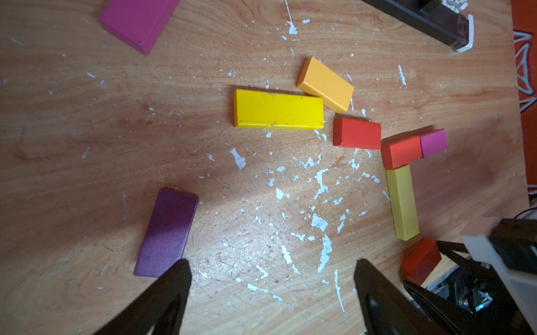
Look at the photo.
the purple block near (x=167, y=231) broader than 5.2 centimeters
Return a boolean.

false

